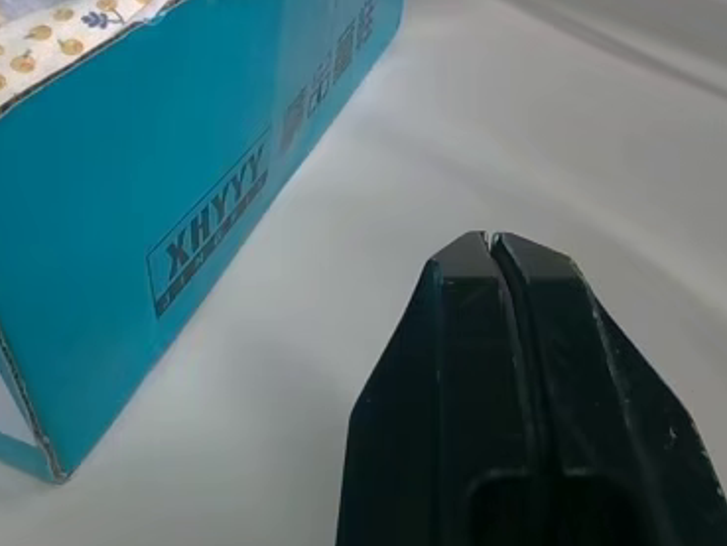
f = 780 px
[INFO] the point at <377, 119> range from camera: 26.5 centimetres
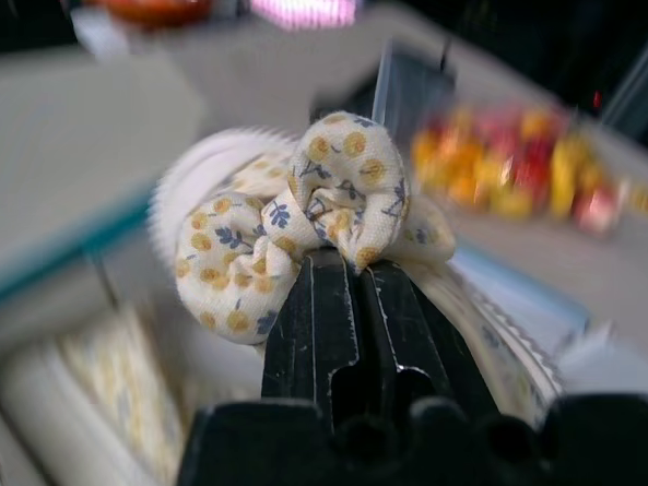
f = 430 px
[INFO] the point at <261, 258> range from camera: 10.5 centimetres
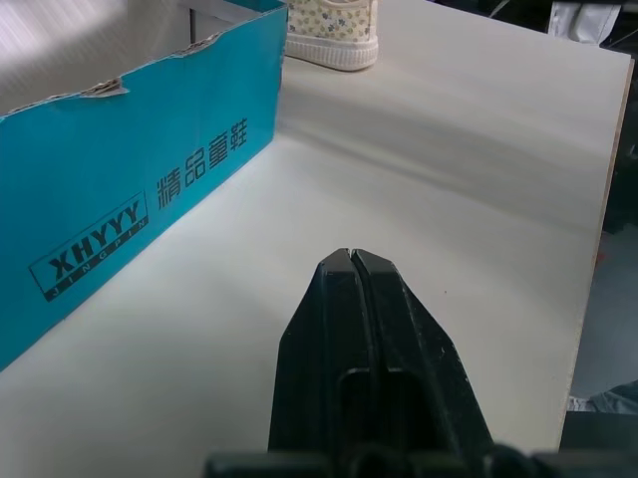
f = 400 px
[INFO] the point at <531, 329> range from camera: 18.7 centimetres
